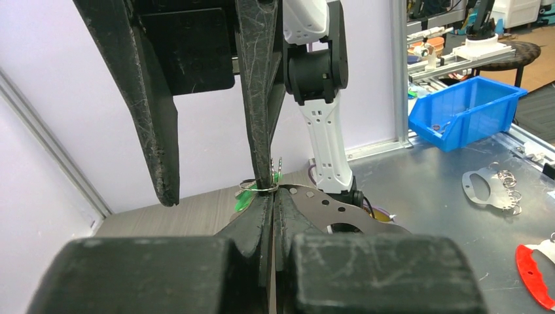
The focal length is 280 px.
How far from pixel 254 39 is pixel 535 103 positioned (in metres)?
3.056

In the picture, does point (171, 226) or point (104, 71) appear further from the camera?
point (171, 226)

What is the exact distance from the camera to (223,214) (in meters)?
0.811

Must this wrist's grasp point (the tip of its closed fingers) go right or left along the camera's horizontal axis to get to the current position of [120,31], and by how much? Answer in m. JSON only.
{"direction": "left", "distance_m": 0.058}

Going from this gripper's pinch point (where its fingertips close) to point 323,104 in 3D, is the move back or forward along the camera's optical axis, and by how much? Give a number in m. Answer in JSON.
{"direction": "forward", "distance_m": 0.300}

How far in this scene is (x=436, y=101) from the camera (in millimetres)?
849

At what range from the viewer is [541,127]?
6.631ft

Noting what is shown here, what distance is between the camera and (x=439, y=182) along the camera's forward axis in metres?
0.693

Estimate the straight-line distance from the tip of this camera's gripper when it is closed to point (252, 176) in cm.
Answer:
78.3

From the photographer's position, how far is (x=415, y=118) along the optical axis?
0.851m

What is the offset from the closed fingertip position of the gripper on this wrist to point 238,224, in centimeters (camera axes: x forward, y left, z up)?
(-5.8, 1.0, -0.3)

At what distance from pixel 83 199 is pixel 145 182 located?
0.209m

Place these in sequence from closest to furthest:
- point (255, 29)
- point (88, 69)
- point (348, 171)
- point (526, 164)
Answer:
point (255, 29) < point (348, 171) < point (526, 164) < point (88, 69)

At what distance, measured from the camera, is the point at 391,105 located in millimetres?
828

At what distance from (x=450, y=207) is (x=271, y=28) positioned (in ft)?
2.160

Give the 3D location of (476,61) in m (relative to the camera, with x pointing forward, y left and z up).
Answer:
(1.181, -0.842, 0.410)

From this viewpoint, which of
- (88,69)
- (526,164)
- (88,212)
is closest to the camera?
(526,164)

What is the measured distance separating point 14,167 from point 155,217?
14.72 inches

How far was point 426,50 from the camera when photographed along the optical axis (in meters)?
1.236

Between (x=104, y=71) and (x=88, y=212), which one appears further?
(x=88, y=212)

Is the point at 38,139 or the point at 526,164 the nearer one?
the point at 526,164

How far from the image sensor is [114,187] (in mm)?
929

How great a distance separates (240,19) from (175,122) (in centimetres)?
6.5

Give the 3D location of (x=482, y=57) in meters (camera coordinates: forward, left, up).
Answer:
(1.170, -0.859, 0.423)

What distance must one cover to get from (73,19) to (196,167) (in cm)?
48.9

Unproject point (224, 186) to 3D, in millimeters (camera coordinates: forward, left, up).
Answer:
(942, 177, -90)

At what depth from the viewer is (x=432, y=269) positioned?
3.2 cm
